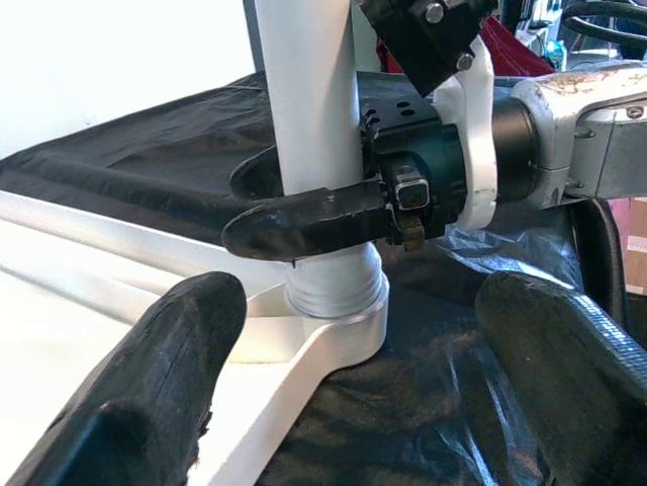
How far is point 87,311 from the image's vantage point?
295mm

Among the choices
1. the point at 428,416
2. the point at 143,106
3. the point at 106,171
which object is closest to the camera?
the point at 428,416

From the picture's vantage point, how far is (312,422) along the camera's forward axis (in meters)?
0.22

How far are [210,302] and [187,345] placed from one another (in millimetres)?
13

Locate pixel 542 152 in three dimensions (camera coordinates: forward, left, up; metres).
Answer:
(0.178, -0.093, 0.038)

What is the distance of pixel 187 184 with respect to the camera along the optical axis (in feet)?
1.48

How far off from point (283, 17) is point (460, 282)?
0.682 feet

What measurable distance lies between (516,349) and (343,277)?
4.99 inches

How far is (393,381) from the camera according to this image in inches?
9.12

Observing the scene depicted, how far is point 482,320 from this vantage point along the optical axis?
0.10 meters

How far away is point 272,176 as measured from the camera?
223 mm

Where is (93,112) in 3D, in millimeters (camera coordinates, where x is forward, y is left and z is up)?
(742, 422, 230)

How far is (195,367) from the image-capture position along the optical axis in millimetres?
74

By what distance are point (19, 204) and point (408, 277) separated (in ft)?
1.30

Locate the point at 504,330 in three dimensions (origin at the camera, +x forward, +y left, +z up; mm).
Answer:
(92, -40, -20)

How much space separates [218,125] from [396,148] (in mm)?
528

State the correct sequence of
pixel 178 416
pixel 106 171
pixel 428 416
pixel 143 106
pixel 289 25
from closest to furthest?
pixel 178 416
pixel 289 25
pixel 428 416
pixel 106 171
pixel 143 106

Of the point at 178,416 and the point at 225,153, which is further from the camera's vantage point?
the point at 225,153

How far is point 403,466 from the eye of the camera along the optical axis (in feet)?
0.62

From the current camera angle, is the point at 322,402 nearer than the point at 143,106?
Yes

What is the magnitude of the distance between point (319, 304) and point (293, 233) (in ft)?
0.20

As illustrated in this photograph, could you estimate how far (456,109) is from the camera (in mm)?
168

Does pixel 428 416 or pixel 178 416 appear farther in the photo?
pixel 428 416
